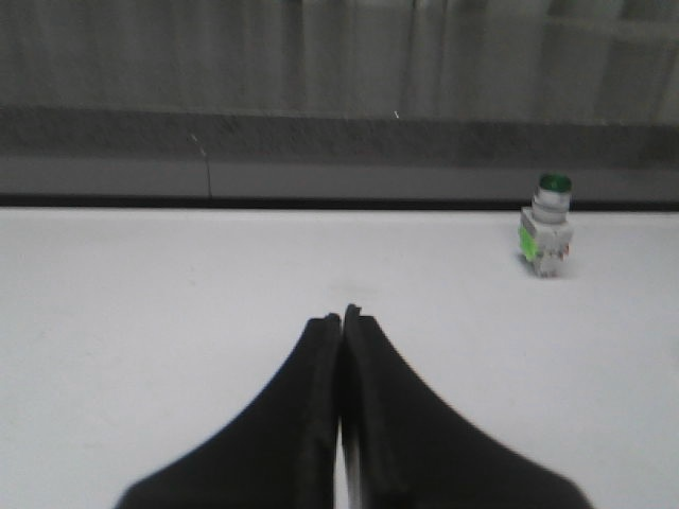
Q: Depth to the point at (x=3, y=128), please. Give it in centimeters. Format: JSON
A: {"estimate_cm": 44.6}
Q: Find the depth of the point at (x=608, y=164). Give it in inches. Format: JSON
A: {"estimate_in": 20.4}
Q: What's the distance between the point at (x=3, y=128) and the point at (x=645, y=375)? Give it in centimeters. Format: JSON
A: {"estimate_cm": 53.1}
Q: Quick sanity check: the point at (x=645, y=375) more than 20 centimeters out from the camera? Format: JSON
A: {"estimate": true}
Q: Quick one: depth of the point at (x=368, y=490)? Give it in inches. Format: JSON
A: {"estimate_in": 2.7}
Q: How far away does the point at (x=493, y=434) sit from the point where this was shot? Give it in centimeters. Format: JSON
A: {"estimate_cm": 30.5}
